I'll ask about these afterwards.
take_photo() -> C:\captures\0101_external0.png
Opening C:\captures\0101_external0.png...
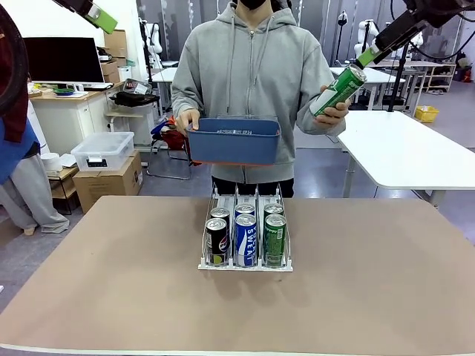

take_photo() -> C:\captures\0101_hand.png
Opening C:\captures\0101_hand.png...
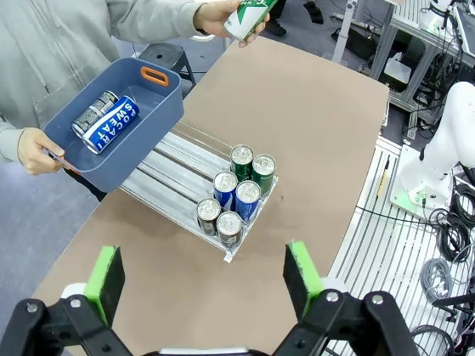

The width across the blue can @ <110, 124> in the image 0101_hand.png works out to 4.9 cm.
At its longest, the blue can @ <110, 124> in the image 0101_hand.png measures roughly 13.8 cm.
